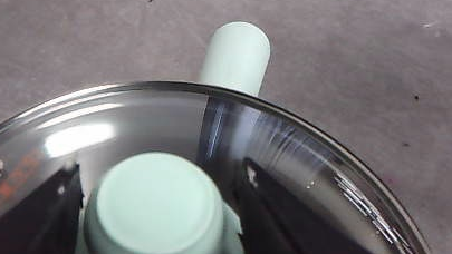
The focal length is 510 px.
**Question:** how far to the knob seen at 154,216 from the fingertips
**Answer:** 0.7 inches.

